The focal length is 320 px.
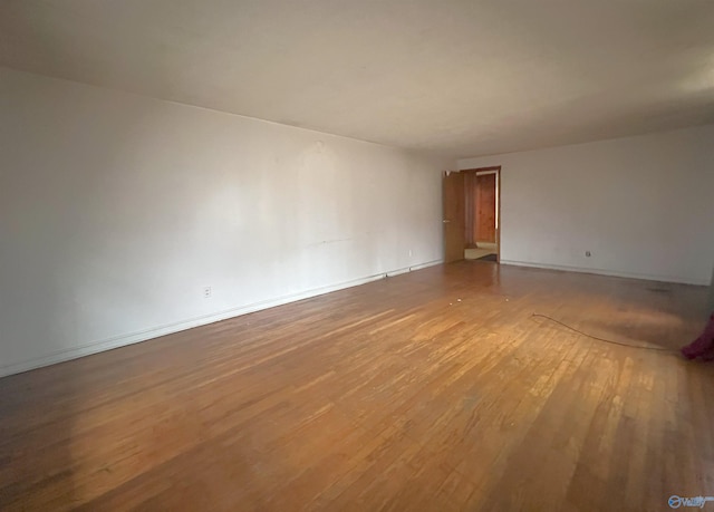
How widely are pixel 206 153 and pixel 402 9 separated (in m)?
2.61

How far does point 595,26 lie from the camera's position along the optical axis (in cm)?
204

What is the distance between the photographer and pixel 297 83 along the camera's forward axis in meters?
2.86

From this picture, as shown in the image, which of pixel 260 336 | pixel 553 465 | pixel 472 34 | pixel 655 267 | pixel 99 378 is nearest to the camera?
pixel 553 465

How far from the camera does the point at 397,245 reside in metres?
6.21

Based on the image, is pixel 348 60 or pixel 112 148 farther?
pixel 112 148

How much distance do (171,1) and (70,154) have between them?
187 centimetres

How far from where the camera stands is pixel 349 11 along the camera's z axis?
1835 mm

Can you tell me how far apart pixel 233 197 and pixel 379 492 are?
334cm

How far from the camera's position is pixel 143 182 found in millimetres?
3162

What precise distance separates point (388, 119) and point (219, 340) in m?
3.24

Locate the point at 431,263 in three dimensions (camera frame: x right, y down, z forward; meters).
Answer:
(1.62, 0.17, 7.06)

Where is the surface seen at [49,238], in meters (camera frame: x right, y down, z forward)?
(-2.60, -0.15, 2.72)

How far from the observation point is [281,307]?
4309mm

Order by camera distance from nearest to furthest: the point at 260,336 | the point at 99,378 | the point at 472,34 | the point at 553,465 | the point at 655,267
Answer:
the point at 553,465 < the point at 472,34 < the point at 99,378 < the point at 260,336 < the point at 655,267

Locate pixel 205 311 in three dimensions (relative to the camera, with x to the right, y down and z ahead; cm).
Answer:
(-173, 64, 369)

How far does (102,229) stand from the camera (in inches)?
117

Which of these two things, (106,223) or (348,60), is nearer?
(348,60)

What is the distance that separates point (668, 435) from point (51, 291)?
4449mm

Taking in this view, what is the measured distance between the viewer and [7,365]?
2578mm

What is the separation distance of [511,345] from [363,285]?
9.46ft

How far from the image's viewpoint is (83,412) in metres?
2.11

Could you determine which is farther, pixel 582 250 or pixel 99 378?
pixel 582 250
